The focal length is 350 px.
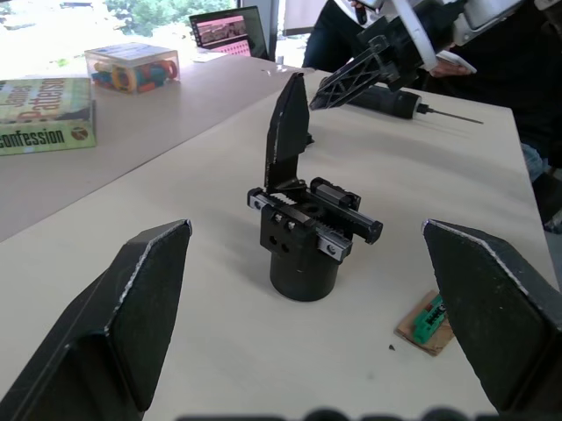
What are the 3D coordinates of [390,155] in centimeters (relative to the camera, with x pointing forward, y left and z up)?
(42.6, -13.3, 6.2)

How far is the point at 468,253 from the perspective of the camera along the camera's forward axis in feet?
0.258

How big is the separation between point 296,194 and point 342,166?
174mm

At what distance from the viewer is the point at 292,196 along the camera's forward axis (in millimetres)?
228

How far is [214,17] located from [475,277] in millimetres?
1065

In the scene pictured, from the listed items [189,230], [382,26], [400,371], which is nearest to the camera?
[189,230]

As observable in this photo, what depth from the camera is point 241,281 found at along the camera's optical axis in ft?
0.801

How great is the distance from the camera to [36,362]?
0.055 metres

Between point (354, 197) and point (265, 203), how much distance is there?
57mm

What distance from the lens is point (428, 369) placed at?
0.198 m

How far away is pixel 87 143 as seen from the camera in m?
0.382

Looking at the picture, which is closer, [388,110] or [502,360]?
[502,360]

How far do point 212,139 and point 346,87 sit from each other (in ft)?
0.605

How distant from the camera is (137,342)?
0.067 meters

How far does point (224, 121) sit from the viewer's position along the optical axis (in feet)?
1.568

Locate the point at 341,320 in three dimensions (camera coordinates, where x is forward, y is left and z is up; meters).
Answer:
(0.224, -0.038, -0.074)

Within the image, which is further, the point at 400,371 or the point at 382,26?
the point at 382,26

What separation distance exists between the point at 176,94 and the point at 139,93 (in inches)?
2.17

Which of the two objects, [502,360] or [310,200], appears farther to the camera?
[310,200]

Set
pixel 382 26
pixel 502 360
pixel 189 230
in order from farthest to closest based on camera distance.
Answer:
1. pixel 382 26
2. pixel 189 230
3. pixel 502 360

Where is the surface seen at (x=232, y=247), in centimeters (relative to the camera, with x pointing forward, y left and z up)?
(27.1, 3.9, -3.2)

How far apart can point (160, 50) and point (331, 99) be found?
360mm

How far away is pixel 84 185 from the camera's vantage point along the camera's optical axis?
1.088 feet
